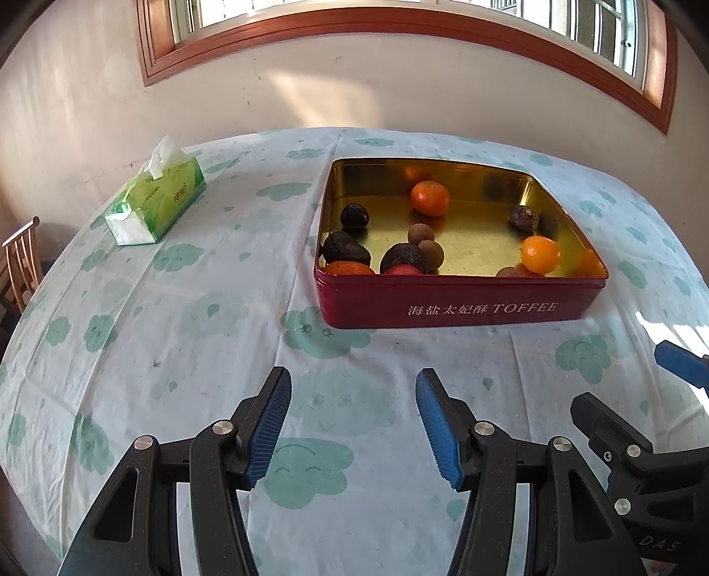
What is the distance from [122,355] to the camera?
17.8 cm

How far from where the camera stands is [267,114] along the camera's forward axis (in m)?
0.588

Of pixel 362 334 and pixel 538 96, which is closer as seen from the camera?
pixel 362 334

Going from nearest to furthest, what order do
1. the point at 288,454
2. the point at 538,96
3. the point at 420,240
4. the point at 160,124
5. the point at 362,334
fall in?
the point at 288,454 → the point at 362,334 → the point at 420,240 → the point at 538,96 → the point at 160,124

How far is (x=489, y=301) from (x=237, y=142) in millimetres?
561

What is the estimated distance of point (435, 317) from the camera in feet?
0.609

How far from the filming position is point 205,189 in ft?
1.184

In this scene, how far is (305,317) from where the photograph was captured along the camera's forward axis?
20.4 cm

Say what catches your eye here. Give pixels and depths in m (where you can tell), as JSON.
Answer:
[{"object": "wooden chair", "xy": [22, 260]}, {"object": "green tissue box", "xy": [157, 203], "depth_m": 0.267}, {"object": "red toffee tin", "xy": [456, 306], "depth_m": 0.176}]

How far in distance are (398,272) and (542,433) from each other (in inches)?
5.83

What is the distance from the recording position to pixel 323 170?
368mm

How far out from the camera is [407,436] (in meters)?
0.145

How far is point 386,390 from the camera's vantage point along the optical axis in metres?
0.165

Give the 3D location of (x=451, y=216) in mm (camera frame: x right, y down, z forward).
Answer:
(106, -79, 286)

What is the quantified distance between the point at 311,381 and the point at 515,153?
55.1 centimetres

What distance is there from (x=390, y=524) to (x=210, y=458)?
0.113m

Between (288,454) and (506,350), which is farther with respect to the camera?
(506,350)

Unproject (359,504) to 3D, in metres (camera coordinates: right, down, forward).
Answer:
(0.003, 0.117, 0.119)
